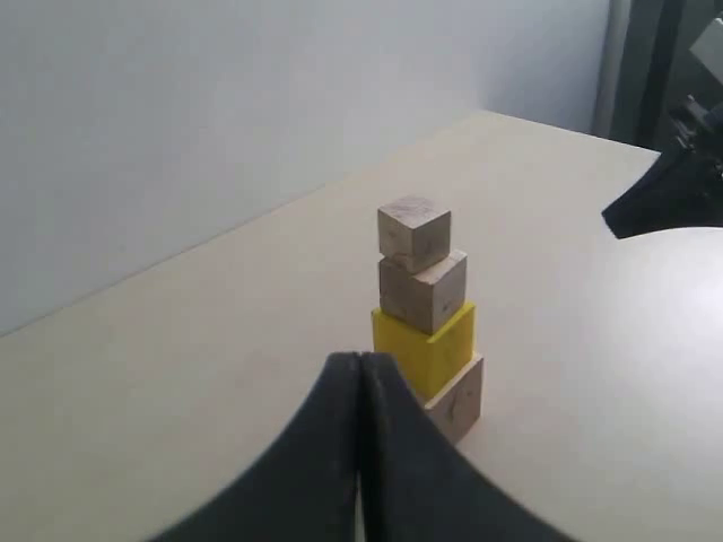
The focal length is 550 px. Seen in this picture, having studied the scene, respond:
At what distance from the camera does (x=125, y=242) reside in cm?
73.1

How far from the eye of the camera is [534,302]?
2.144 feet

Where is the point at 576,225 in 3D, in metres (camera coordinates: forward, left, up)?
(0.785, -0.305, 0.029)

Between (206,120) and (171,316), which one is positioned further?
(206,120)

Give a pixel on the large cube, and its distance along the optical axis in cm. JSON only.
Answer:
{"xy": [462, 398], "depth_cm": 47.5}

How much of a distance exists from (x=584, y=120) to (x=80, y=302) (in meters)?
1.329

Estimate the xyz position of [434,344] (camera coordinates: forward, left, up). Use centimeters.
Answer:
(41.5, -5.6, -7.4)

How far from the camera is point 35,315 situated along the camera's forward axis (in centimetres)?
68.7

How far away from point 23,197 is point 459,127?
77.4 centimetres

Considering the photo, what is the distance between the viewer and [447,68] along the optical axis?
3.439 feet

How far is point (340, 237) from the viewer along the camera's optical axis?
0.803 meters

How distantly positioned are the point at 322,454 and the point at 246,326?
0.593 meters

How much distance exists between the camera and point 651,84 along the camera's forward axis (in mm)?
1490

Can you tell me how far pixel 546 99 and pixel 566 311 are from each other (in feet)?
2.793

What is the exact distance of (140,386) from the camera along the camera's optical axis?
0.588 m

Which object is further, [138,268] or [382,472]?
[138,268]

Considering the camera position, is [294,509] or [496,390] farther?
[496,390]

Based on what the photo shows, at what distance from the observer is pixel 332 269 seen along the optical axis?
2.422 ft
